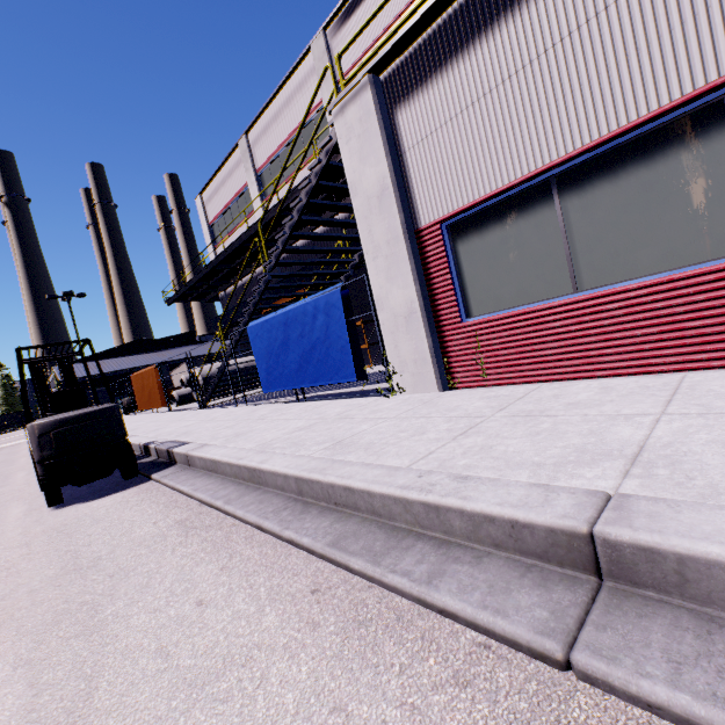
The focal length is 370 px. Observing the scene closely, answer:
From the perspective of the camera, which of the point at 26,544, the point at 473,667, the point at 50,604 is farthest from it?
the point at 26,544

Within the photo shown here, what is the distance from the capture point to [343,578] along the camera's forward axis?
196 centimetres

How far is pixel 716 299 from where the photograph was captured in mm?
3551

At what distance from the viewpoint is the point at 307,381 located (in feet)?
27.7

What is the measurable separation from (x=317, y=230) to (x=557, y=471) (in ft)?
63.9

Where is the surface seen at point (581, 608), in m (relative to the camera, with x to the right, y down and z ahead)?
(0.79, 0.89, 1.35)

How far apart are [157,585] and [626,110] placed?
5.74 metres

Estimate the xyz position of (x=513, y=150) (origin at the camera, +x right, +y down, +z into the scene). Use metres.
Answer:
(1.85, -2.61, 4.56)

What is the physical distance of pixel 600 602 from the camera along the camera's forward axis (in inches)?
53.3

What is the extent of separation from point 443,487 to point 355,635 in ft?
2.78

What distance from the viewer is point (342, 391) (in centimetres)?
961

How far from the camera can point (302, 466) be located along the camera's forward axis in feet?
10.3

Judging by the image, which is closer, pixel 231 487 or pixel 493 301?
pixel 231 487

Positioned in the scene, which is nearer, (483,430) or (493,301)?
(483,430)

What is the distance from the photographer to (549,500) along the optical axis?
171 centimetres

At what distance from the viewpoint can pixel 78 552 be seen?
3.16 metres

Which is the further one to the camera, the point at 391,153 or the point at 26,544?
the point at 391,153

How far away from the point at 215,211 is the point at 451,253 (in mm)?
26805

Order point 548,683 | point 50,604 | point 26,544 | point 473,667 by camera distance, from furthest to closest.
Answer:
point 26,544 > point 50,604 > point 473,667 > point 548,683

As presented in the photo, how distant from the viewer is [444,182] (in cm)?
529

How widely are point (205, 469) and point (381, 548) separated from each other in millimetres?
3362

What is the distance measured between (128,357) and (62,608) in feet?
221

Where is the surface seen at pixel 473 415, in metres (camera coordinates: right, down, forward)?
(1.08, 0.52, 3.60)
